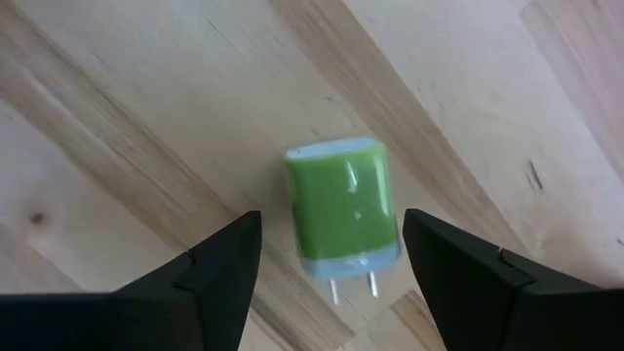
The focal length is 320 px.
Question: Identify whether the end effector should move up or down in the wrist image to point at the green charger at x=338, y=183.
Options: up | down
Answer: up

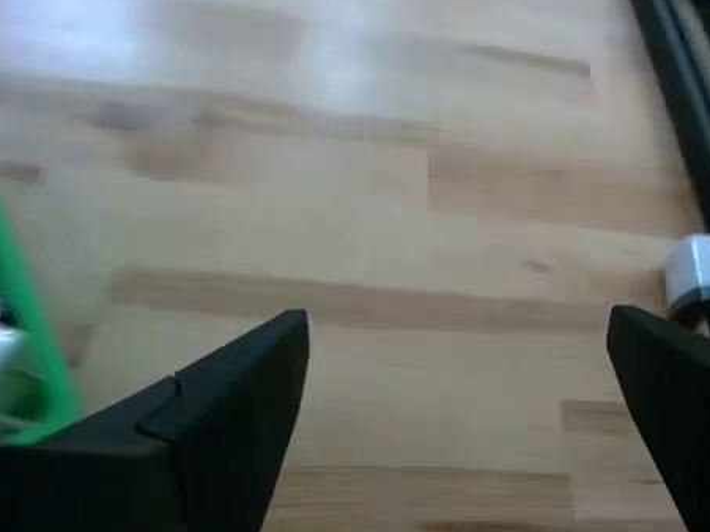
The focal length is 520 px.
Question: Identify whether the end effector should move up or down in the wrist image to point at the green basket at x=43, y=408.
Options: up | down
Answer: down

